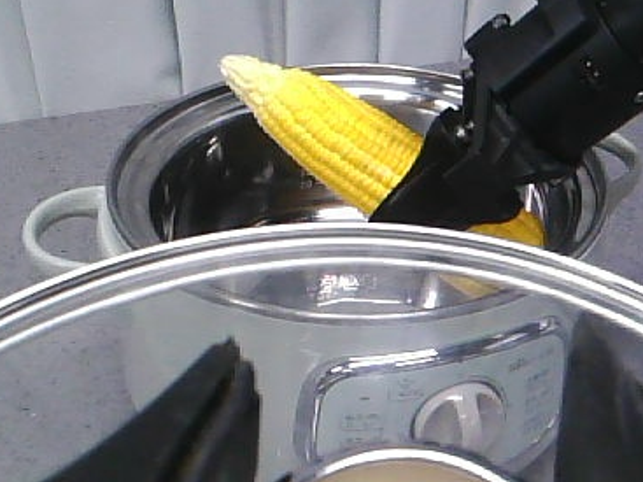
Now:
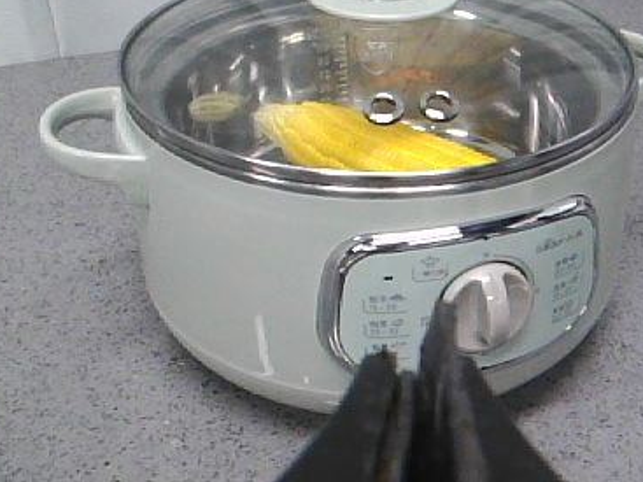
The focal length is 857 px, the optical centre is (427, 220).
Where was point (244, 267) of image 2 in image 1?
hidden
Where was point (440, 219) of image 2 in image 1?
[416, 344]
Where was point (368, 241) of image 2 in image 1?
[345, 363]
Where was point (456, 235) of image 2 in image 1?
[431, 358]
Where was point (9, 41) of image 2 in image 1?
out of view
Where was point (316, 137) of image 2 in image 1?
hidden
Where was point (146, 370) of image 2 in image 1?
hidden
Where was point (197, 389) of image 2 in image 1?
out of view
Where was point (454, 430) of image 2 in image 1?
on the gripper
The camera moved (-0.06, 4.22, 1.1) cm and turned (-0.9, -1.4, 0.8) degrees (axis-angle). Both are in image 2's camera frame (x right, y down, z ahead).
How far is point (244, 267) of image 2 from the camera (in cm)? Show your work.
Same point in image 1: hidden, so can't triangulate
Depth ≈ 33.8 cm
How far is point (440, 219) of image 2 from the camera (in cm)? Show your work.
Same point in image 1: (416, 344)
Lens distortion: small
Corrected for the turn = (416, 344) rotated by (0.9, 1.4, -0.8) degrees = (439, 330)
Parallax in y = 330 - 219 = 111 px
Pixels from centre = 330 - 220 = 110 px
Depth = (focal length * move down - pixels from centre * move ahead) / parallax = (857 * 4.22 - 110 * 1.1) / 111 = (3616.54 - 121) / 111 = 3495.54 / 111 = 31.5 cm
